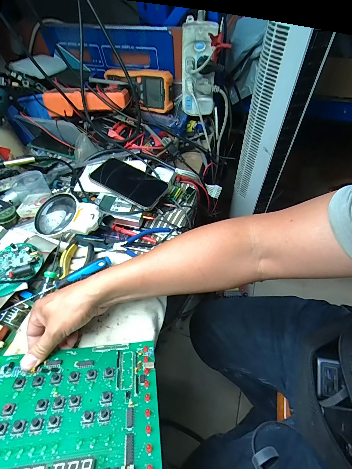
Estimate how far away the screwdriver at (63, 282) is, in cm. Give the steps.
Edges: (3, 312), (110, 259)
True span across the line of sight ≈ 19.4 cm
Apparent span = √((110 − 3)² + (312 − 259)²) = 119 px
Focal length ≈ 250 px
Distance = focal length × true span / apparent span = 250 × 19.4 / 119 = 40.8 cm
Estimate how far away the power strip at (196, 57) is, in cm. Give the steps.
Edges: (200, 20), (194, 116)
True span across the line of sight ≈ 21.5 cm
Apparent span = √((200 − 194)² + (116 − 20)²) = 96 px
Distance = focal length × true span / apparent span = 250 × 21.5 / 96 = 56.0 cm
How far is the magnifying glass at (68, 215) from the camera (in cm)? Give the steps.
Edges: (34, 219), (102, 214)
True span across the line of sight ≈ 13.2 cm
Apparent span = √((102 − 34)² + (219 − 214)²) = 68 px
Distance = focal length × true span / apparent span = 250 × 13.2 / 68 = 48.5 cm
